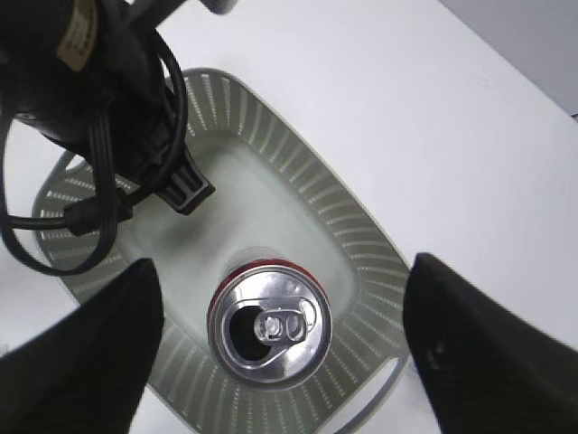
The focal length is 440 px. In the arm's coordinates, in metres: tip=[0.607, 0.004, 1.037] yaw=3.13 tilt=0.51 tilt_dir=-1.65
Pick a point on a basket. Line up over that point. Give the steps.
Basket: pixel (298, 193)
Where the gripper would land: (269, 257)
Error right in the picture ≈ 0.024 m
Error up in the picture ≈ 0.051 m
Picture right, in the arm's axes = (cos(yaw), sin(yaw)) = (cos(3.13), sin(3.13)) = (-1.000, 0.012)
Picture up, in the arm's axes = (-sin(yaw), cos(yaw)) = (-0.012, -1.000)
Move = error right × picture right + error up × picture up = 0.024 × (-1.000, 0.012) + 0.051 × (-0.012, -1.000) = (-0.025, -0.051) m
Target = tip + move = (0.607, 0.004) + (-0.025, -0.051) = (0.582, -0.047) m
Length of the move = √((-0.025)² + (-0.051)²) = 0.057 m
Lined up to begin with (within 0.02 m)? 0.057 ≥ 0.02, so no
